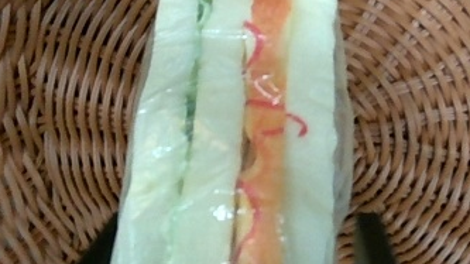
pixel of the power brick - No power brick visible.
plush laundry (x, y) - Not in the image.
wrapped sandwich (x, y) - [243, 167]
